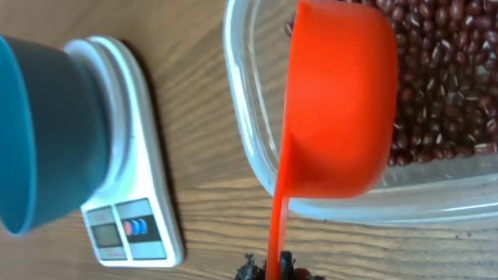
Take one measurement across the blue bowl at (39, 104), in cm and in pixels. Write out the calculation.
Physical size: about 13.8 cm
Opposite edges: (33, 42), (51, 220)
Size in the image = sqrt((51 - 33)^2 + (220 - 42)^2) = 179 px
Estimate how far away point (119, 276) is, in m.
0.449
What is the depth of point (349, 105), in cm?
10.8
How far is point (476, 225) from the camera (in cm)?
19.1
